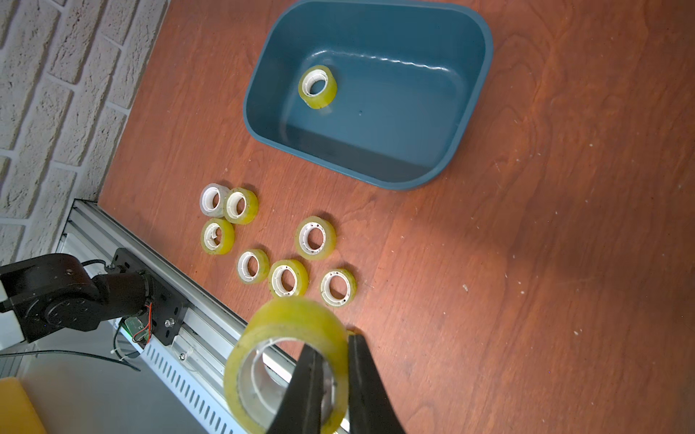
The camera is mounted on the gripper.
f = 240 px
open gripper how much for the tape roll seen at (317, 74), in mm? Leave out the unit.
48

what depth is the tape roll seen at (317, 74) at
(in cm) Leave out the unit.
31.6

